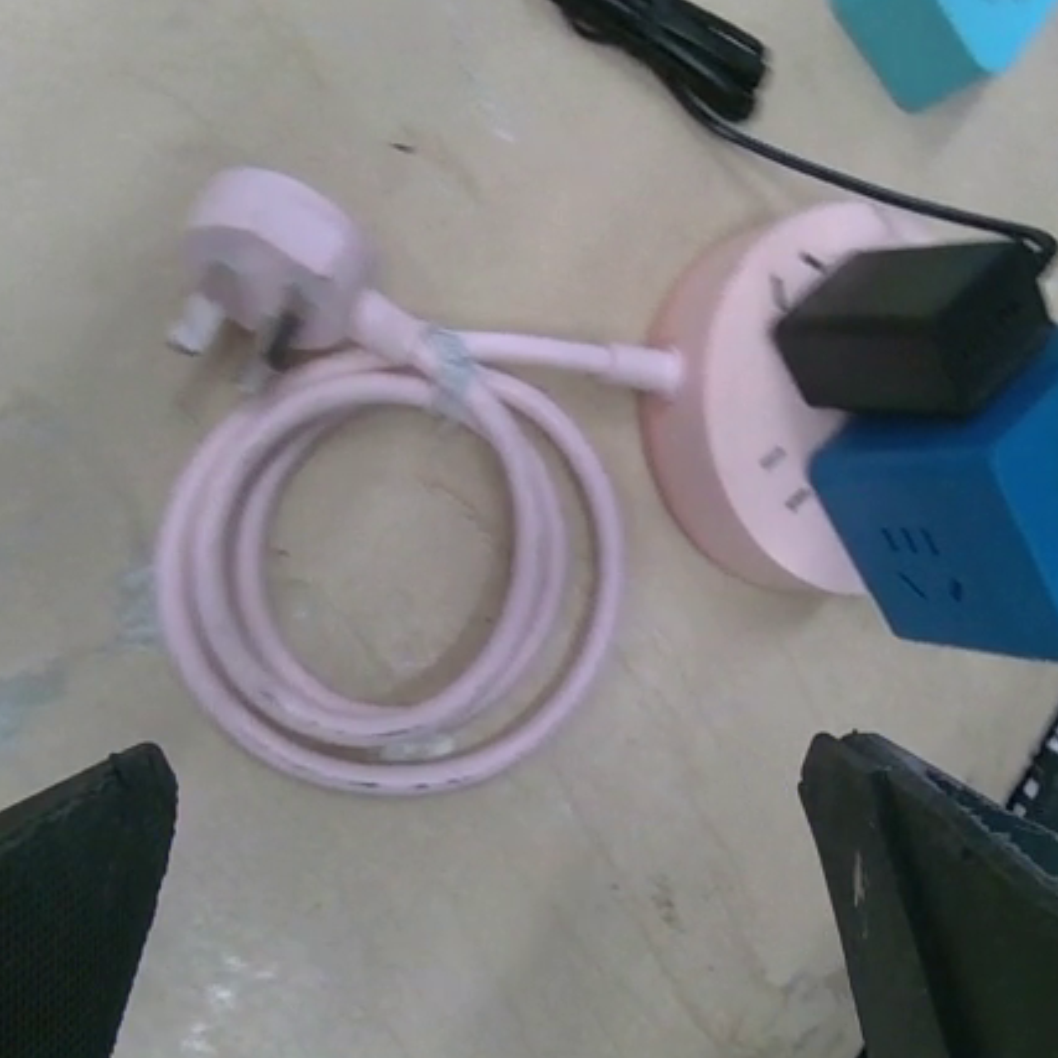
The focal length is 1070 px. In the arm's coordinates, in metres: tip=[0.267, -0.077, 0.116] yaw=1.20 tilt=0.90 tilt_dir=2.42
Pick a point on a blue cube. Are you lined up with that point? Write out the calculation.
Blue cube: pixel (1027, 516)
Where the gripper would land, going straight down: (341, 679)
Error right in the image: about 0.123 m
Error up in the image: about 0.038 m
Image right, in the arm's axes = (cos(yaw), sin(yaw)) = (cos(1.20), sin(1.20)) = (0.362, 0.932)
Image up, in the arm's axes = (-sin(yaw), cos(yaw)) = (-0.932, 0.362)
Move = error right * image right + error up * image up = 0.123 * (0.362, 0.932) + 0.038 * (-0.932, 0.362) = (0.009, 0.128) m
New position = tip + move = (0.267, -0.077) + (0.009, 0.128) = (0.276, 0.051) m
Length of the move = sqrt(0.009^2 + 0.128^2) = 0.128 m
Lined up (within 0.02 m)? 0.128 >= 0.02, so no
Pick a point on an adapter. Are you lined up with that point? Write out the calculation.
Adapter: pixel (910, 335)
Where the gripper would land, going straight down: (341, 679)
Error right in the image: about 0.103 m
Error up in the image: about 0.075 m
Image right, in the arm's axes = (cos(yaw), sin(yaw)) = (cos(1.20), sin(1.20)) = (0.362, 0.932)
Image up, in the arm's axes = (-sin(yaw), cos(yaw)) = (-0.932, 0.362)
Move = error right * image right + error up * image up = 0.103 * (0.362, 0.932) + 0.075 * (-0.932, 0.362) = (-0.033, 0.123) m
New position = tip + move = (0.267, -0.077) + (-0.033, 0.123) = (0.234, 0.046) m
Length of the move = sqrt((-0.033)^2 + 0.123^2) = 0.127 m
Lined up (within 0.02 m)? 0.127 >= 0.02, so no
